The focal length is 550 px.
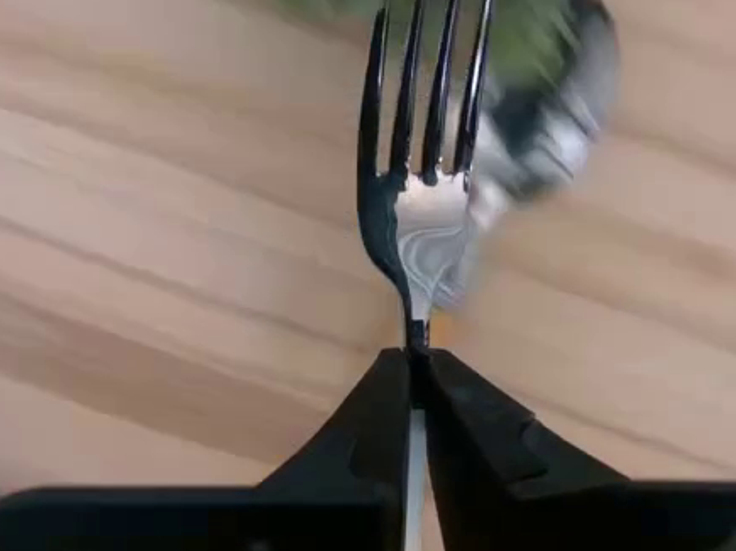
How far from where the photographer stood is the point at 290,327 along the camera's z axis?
183 mm

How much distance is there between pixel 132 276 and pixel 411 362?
124 millimetres

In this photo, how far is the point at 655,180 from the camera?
171mm

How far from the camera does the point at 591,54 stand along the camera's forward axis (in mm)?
146

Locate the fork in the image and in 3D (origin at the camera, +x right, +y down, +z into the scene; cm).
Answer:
(428, 212), at (1.2, -1.2, 10.7)

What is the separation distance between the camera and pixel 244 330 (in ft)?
0.603

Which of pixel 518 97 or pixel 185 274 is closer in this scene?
pixel 518 97

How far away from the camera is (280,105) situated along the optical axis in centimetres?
17.7

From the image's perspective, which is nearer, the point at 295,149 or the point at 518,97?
the point at 518,97

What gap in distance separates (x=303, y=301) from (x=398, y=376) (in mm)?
96

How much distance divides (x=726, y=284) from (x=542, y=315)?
0.191 feet

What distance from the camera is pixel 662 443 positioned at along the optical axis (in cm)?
17.7

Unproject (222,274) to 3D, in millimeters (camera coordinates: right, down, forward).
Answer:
(-49, 0, 183)

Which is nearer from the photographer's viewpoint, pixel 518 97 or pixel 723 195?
pixel 518 97

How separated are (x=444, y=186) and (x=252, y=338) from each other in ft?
0.332

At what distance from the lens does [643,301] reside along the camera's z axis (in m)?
0.174

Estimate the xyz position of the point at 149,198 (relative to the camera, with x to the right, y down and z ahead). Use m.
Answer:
(-0.073, -0.026, 0.183)

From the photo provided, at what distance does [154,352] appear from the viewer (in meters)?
0.187
